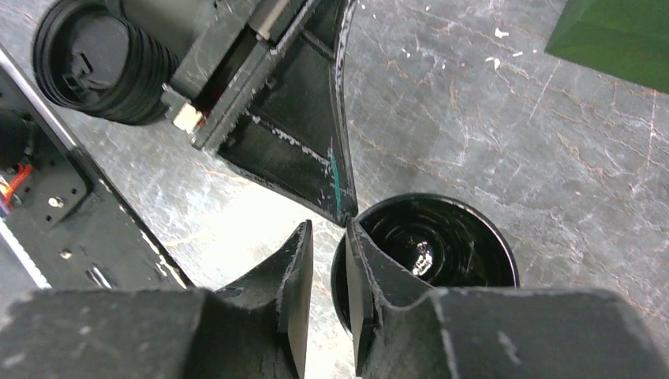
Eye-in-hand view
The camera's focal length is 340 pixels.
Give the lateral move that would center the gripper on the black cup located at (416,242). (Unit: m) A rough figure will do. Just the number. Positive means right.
0.06
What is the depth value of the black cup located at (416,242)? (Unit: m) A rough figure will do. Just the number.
0.25
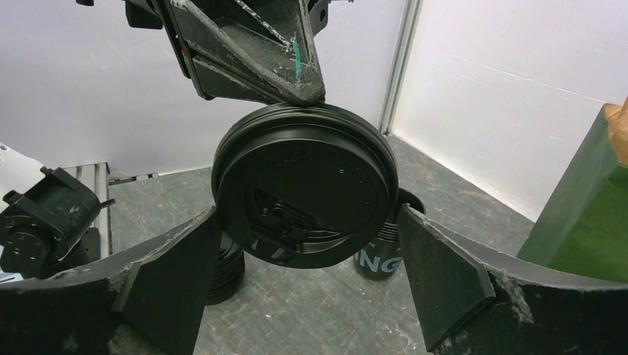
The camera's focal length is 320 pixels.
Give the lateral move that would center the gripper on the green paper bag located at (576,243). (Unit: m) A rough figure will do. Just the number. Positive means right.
0.22
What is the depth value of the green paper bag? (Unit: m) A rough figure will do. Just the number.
0.26
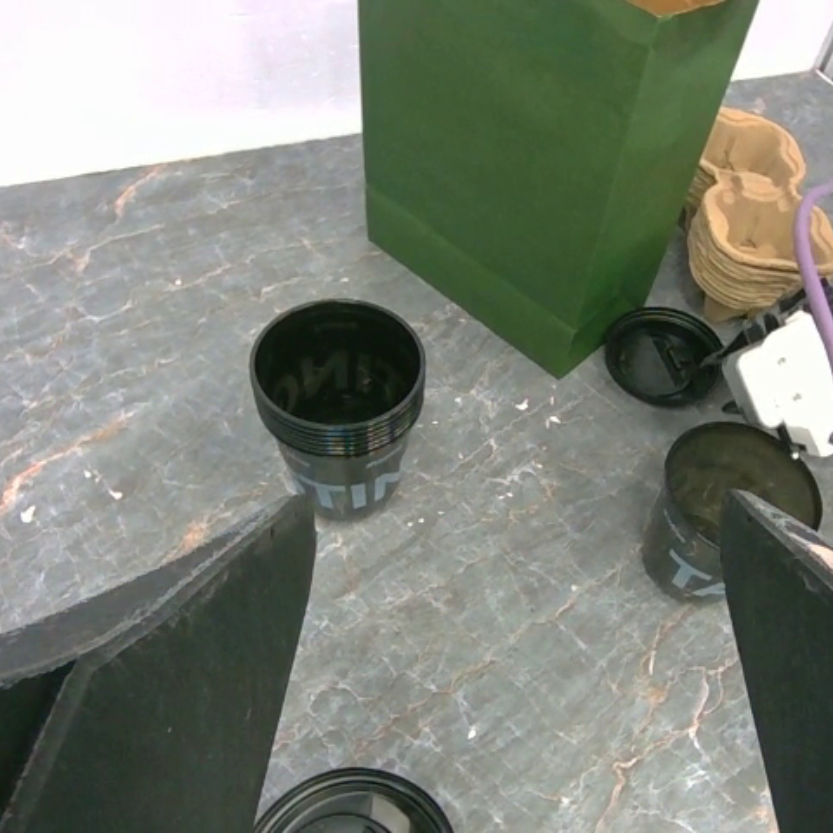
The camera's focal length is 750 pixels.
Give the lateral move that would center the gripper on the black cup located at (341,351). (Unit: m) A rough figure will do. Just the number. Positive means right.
-0.10
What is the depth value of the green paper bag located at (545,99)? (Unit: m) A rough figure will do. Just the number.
0.41
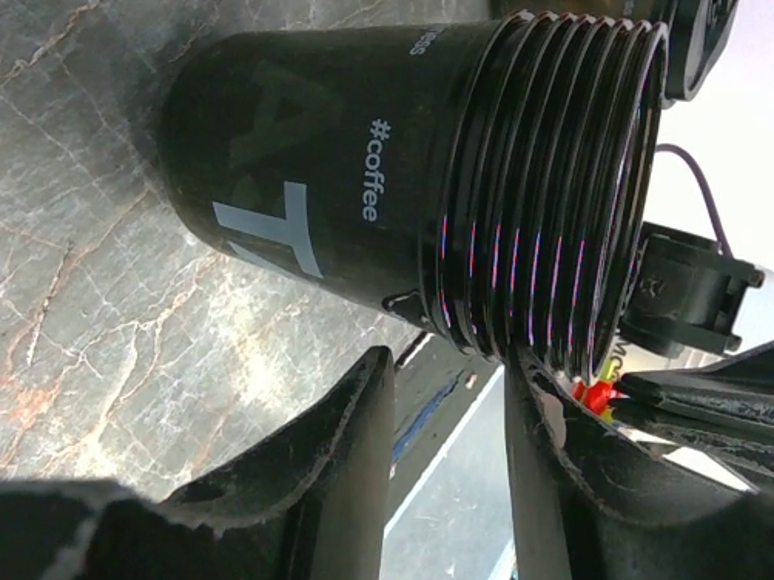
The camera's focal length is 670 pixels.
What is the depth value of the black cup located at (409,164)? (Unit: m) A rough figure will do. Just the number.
0.14
